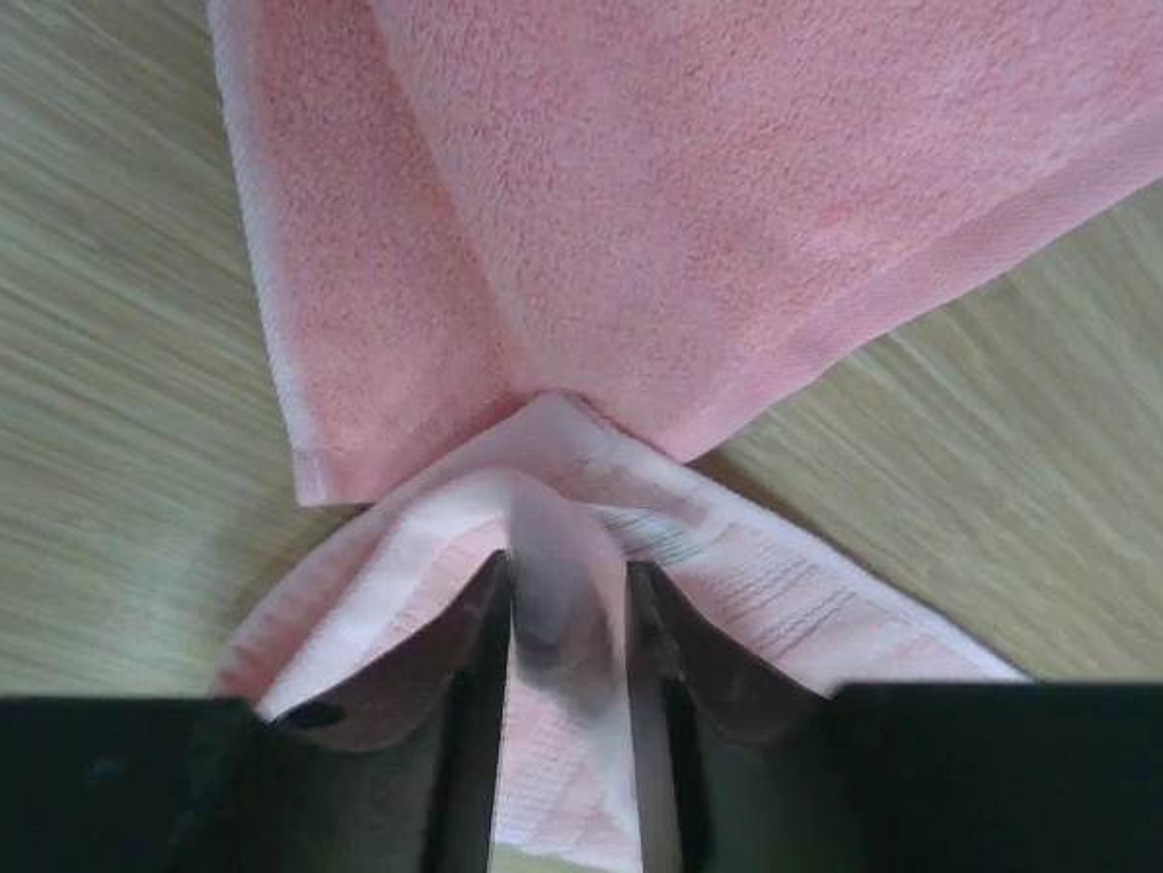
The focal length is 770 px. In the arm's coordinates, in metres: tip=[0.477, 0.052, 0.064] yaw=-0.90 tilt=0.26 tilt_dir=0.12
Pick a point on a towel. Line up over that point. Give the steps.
Towel: pixel (647, 209)
Spot straight below the gripper: (551, 450)
Offset right in the picture ~ 0.019 m
Offset up in the picture ~ 0.058 m
Picture right, in the arm's axes = (cos(yaw), sin(yaw)) = (cos(-0.90), sin(-0.90)) = (0.622, -0.783)
Picture up, in the arm's axes = (-sin(yaw), cos(yaw)) = (0.783, 0.622)
Move = offset right * picture right + offset up * picture up = 0.019 * (0.622, -0.783) + 0.058 * (0.783, 0.622) = (0.057, 0.021) m
Goal = tip + move = (0.477, 0.052) + (0.057, 0.021) = (0.534, 0.073) m
Distance to move = sqrt(0.057**2 + 0.021**2) = 0.061 m
Lined up before moving (within 0.02 m)? 0.061 >= 0.02, so no
